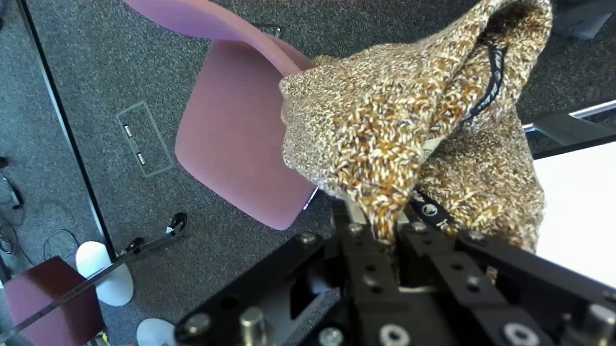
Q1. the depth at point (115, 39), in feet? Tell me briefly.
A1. Roughly 5.2 feet from the viewpoint.

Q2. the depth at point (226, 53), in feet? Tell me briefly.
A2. Roughly 2.9 feet from the viewpoint.

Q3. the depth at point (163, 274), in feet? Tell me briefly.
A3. Roughly 7.2 feet from the viewpoint.

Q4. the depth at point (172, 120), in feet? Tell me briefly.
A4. Roughly 5.3 feet from the viewpoint.

